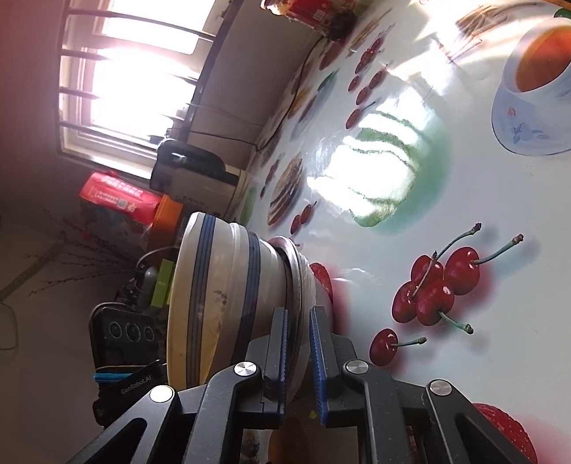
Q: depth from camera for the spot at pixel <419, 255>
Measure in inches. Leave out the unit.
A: 4.4
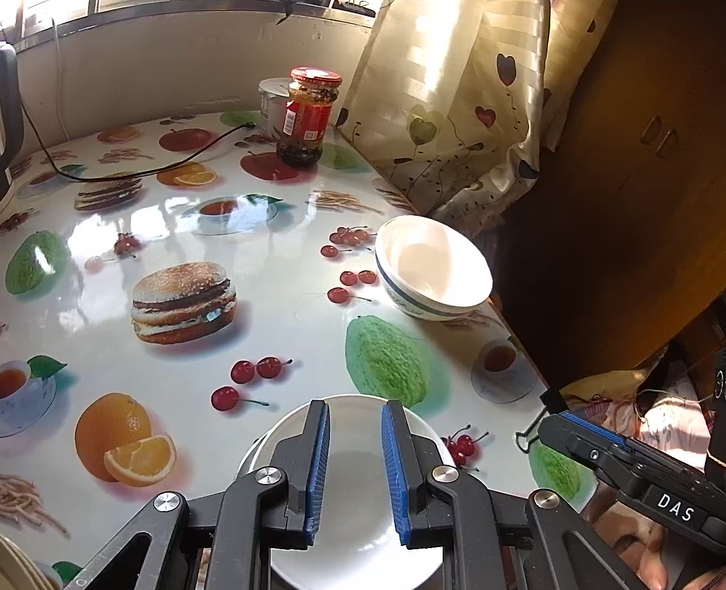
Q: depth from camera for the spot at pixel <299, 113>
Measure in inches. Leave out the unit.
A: 14.9
